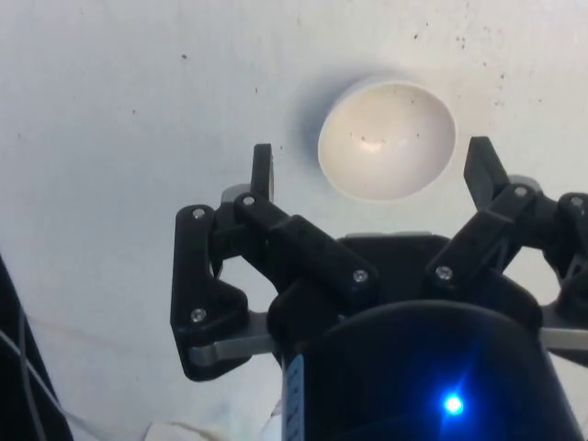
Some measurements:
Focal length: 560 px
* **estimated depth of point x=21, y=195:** 0.577 m.
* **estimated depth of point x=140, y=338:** 0.720 m.
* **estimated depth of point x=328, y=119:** 0.459 m.
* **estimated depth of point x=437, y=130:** 0.498 m.
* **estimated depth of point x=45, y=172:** 0.559 m.
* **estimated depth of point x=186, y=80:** 0.497 m.
